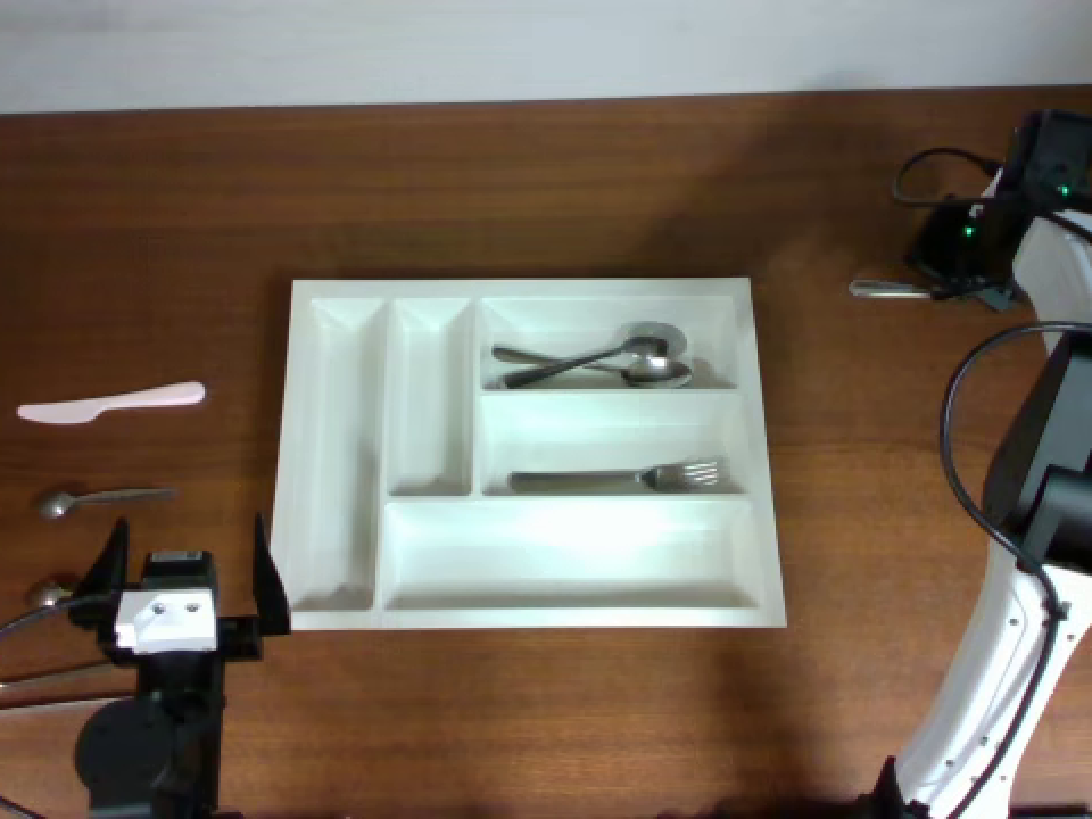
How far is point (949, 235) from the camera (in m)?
0.927
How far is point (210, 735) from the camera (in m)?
0.680
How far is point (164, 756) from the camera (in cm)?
59.2
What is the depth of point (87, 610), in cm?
69.2
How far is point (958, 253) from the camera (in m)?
0.901
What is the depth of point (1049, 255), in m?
0.710
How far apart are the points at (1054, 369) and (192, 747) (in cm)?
55.6
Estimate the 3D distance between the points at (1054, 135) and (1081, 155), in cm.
2.6
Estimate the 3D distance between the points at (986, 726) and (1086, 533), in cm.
14.2
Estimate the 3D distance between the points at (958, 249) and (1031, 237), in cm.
16.6
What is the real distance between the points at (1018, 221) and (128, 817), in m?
0.713
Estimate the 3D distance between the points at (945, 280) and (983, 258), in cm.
7.7
